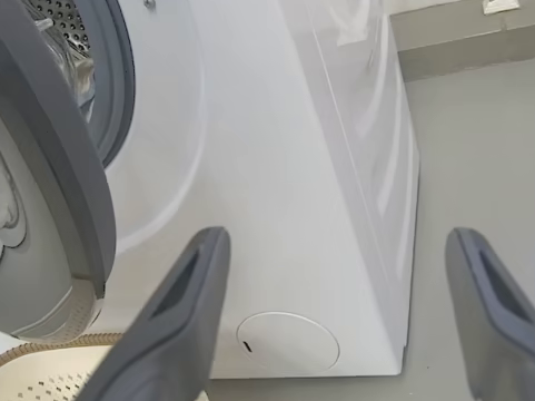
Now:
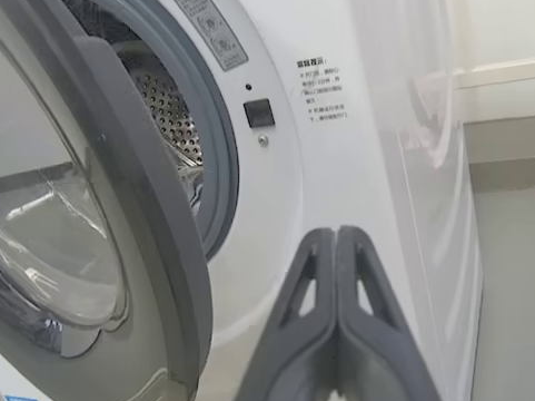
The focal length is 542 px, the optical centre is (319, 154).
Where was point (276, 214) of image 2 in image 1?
[177, 95]
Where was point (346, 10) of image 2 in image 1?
out of view
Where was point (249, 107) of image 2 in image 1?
out of view
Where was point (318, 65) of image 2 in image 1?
out of view
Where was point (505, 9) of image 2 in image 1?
out of view
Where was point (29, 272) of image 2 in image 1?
out of view
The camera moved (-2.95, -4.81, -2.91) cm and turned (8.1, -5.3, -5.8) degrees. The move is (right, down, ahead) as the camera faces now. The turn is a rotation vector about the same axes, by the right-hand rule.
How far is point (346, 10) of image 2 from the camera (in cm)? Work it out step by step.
Same point in image 1: out of view, so can't triangulate
Depth: about 34.7 cm
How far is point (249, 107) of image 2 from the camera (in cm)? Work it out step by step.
Same point in image 1: out of view, so can't triangulate
Depth: about 41.4 cm
